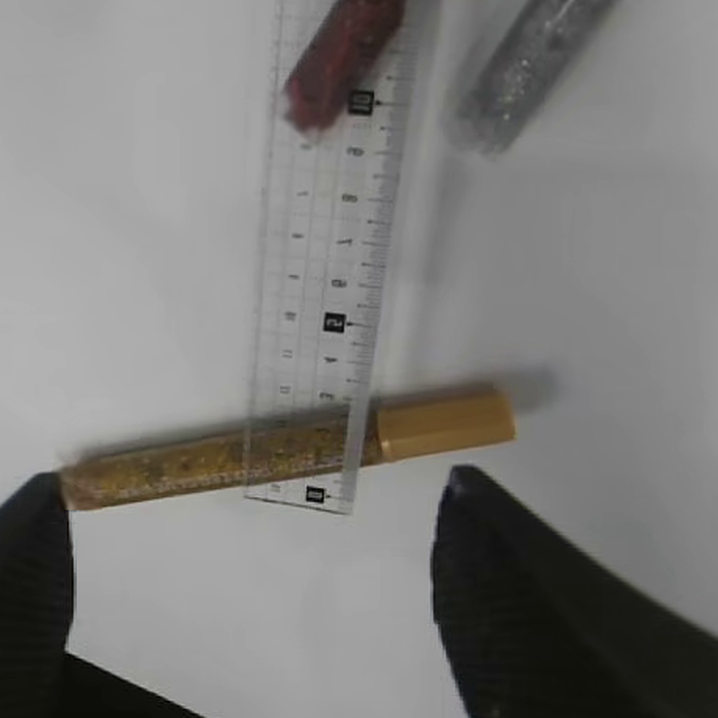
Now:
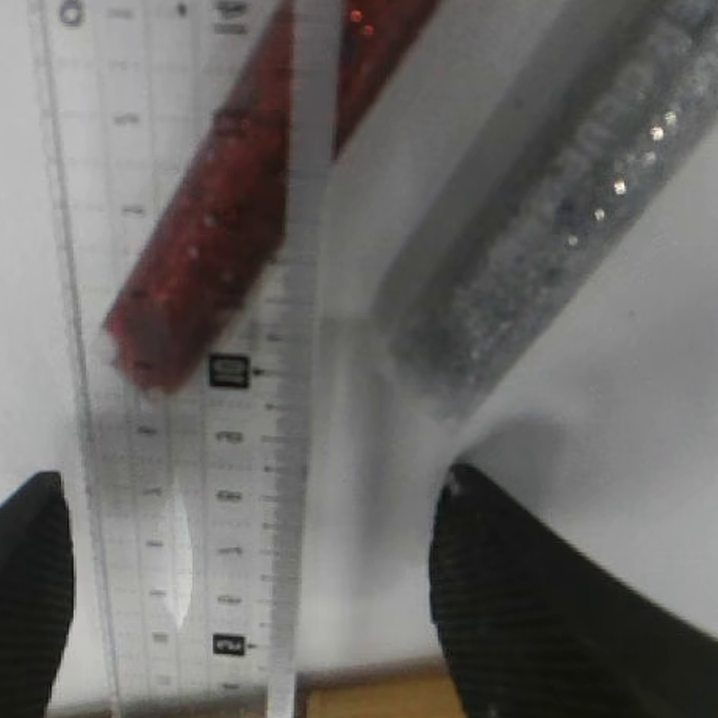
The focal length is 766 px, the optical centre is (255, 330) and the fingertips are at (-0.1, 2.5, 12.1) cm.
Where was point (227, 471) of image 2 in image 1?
[350, 178]
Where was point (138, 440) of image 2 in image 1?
[299, 153]
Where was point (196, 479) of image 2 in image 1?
[330, 184]
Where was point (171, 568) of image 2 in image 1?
[305, 256]
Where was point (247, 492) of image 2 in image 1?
[361, 194]
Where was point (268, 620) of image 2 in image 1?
[363, 301]
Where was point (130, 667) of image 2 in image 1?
[267, 341]
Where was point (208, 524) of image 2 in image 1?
[334, 220]
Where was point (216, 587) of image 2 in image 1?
[332, 272]
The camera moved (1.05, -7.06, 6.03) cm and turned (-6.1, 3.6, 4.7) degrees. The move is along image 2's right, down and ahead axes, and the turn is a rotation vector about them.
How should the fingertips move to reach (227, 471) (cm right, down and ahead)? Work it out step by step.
Match in image 1: (350, 178)
Lens distortion: small
Corrected for the turn = (350, 178) rotated by (6.1, -3.6, -4.7) degrees = (287, 87)
Parallax in y = 87 - 471 = -384 px
Pixels from centre = 87 - 330 = -243 px
Depth = (focal length * move down - pixels from centre * move ahead) / parallax = (766 * (-7.06) - (-243) * 6.03) / (-384) = (-5407.96 - (-1465.29)) / (-384) = -3942.67 / (-384) = 10.3 cm
Right of the camera = (x - centre x) * depth / focal length = (227 - 255) * 10.3 / 766 = -0.4 cm
Down from the camera = (y - centre y) * depth / focal length = (471 - 330) * 10.3 / 766 = 1.9 cm
From the fingertips = (right, down, depth) - fingertips = (-0.4, 1.9, 10.3) - (-0.1, 2.5, 12.1) = (-0.3, -0.6, -1.8) cm
Would closing now pinch that exact spot? maybe
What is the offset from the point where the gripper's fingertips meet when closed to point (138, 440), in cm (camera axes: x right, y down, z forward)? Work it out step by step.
Match in image 1: (299, 153)
Lens distortion: small
Corrected for the turn = (299, 153) rotated by (6.1, -3.6, -4.7) degrees = (233, 64)
Parallax in y = 64 - 440 = -376 px
Pixels from centre = 64 - 330 = -266 px
Depth = (focal length * move down - pixels from centre * move ahead) / parallax = (766 * (-7.06) - (-266) * 6.03) / (-376) = (-5407.96 - (-1603.98)) / (-376) = -3803.98 / (-376) = 10.1 cm
Right of the camera = (x - centre x) * depth / focal length = (138 - 255) * 10.1 / 766 = -1.5 cm
Down from the camera = (y - centre y) * depth / focal length = (440 - 330) * 10.1 / 766 = 1.5 cm
From the fingertips = (right, down, depth) - fingertips = (-1.5, 1.5, 10.1) - (-0.1, 2.5, 12.1) = (-1.4, -1.0, -2.0) cm
Would closing now pinch that exact spot? no
